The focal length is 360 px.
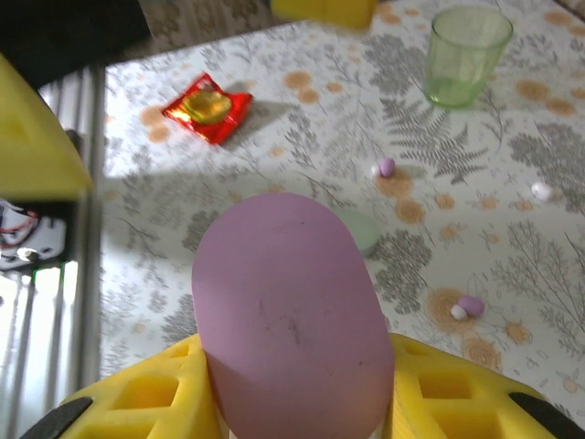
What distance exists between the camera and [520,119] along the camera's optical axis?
0.426 metres

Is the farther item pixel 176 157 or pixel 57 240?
pixel 176 157

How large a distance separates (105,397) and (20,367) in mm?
345

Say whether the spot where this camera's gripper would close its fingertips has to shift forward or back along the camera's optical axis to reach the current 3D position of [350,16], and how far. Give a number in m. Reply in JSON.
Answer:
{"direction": "forward", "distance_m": 0.025}

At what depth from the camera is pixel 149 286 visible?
1.143 ft

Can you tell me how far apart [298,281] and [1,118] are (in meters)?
0.074

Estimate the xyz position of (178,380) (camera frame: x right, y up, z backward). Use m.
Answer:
(-0.022, -0.031, -0.068)

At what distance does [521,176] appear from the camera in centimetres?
38.1

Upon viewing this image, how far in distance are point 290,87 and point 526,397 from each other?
19.13 inches

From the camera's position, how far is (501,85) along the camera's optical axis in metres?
0.461

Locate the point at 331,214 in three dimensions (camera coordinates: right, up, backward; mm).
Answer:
(8, 1, -84)

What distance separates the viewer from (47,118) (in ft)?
0.284

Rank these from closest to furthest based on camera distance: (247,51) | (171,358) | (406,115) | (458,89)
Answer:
(171,358) → (458,89) → (406,115) → (247,51)

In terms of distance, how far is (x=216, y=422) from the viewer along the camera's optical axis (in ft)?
0.192

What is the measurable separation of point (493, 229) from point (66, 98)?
0.597m

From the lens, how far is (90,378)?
0.306 meters

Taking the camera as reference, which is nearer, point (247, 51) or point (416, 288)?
point (416, 288)

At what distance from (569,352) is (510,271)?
0.076 meters

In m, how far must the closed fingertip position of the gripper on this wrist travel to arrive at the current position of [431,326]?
0.249

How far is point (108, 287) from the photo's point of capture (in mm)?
351

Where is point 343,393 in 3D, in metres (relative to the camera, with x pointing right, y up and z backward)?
(0.009, -0.031, -0.064)

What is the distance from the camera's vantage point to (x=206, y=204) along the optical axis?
39.7cm

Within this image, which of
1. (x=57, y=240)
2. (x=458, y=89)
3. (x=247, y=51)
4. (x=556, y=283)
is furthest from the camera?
(x=247, y=51)

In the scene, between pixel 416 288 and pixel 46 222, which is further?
pixel 46 222

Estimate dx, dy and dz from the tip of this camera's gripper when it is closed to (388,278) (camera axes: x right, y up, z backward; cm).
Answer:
(8.5, -2.0, -23.9)

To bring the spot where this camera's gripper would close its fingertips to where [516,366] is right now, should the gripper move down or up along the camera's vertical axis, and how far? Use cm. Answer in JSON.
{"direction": "down", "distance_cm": 8.2}

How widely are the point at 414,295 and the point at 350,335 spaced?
0.270m
